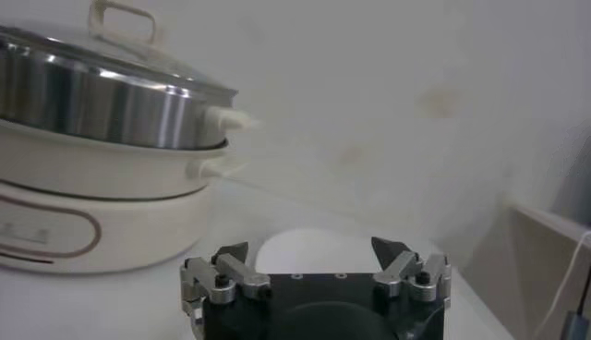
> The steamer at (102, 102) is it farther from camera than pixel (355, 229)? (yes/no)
no
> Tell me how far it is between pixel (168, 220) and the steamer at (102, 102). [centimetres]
The straight-line distance between pixel (168, 220) and the steamer at (102, 102) is 14.1 centimetres.
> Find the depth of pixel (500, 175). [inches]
The estimated depth of pixel (500, 175) from the camera is 27.5 inches.
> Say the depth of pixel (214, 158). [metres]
The camera is separated from pixel (214, 158) by 0.355 metres.
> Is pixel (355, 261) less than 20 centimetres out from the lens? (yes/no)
no
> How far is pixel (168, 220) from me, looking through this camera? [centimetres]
Measured from the camera, pixel (168, 220) is 33.9 centimetres away.
